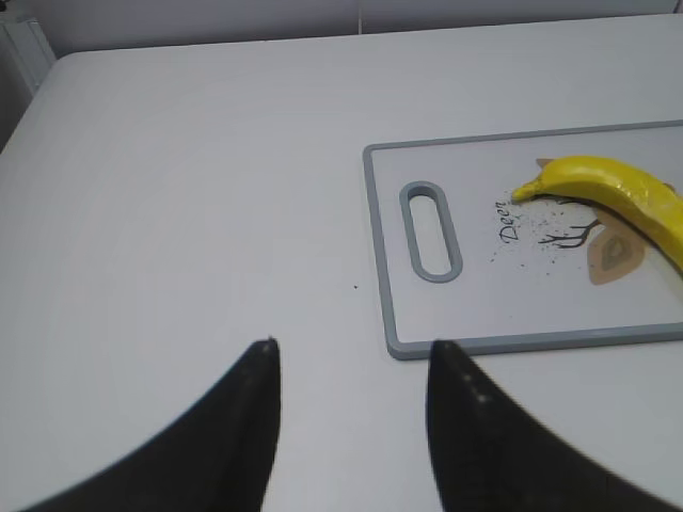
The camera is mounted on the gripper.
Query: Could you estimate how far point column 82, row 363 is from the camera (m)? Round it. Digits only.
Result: 0.38
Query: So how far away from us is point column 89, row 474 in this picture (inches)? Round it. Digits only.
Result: 13
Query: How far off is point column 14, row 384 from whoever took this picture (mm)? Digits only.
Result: 368
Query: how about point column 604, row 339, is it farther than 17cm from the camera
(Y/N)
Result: Y
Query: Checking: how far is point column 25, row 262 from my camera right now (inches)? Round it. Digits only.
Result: 17
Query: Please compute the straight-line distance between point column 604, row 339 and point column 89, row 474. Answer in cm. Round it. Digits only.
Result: 35
